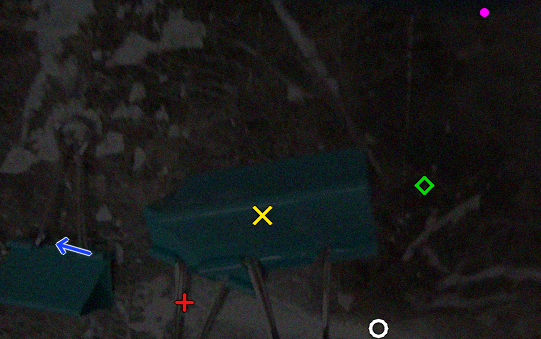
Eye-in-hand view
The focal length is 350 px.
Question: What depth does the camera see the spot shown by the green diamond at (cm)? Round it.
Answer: 13 centimetres

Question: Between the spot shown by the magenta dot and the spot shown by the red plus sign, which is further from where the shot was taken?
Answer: the spot shown by the red plus sign

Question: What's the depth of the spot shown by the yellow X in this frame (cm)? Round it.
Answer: 10 centimetres

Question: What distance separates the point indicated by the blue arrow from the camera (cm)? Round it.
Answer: 18 centimetres

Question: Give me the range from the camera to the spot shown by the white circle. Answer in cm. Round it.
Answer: 14 centimetres

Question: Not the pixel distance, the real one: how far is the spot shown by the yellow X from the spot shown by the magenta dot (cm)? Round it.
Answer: 11 centimetres

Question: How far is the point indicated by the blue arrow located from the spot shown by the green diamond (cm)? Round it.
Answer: 17 centimetres

